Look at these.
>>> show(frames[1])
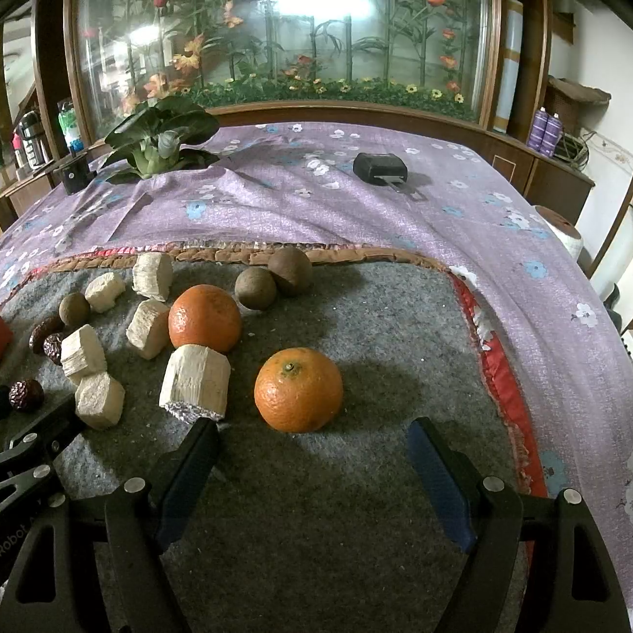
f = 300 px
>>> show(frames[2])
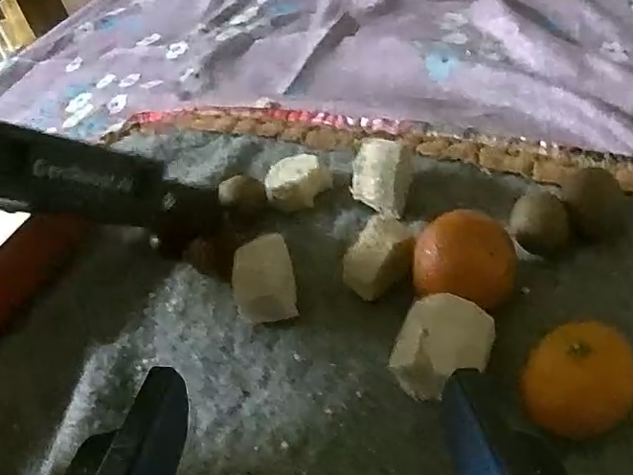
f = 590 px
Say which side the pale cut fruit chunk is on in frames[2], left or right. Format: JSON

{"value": "right"}

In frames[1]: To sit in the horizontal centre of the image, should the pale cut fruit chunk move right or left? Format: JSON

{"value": "right"}

